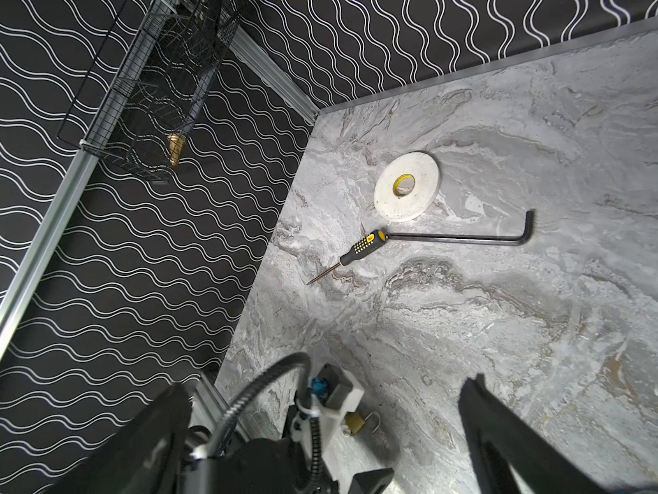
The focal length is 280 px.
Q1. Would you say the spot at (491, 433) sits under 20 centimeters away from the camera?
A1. Yes.

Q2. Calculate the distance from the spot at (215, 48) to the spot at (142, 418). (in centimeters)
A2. ~65.2 centimeters.

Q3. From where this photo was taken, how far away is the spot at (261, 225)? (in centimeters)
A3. ~75.8 centimeters.

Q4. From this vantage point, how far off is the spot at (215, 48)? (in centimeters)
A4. ~54.3 centimeters.

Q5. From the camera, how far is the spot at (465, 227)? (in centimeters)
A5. ~39.3 centimeters.

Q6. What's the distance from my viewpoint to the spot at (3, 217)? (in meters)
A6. ~0.430 meters.

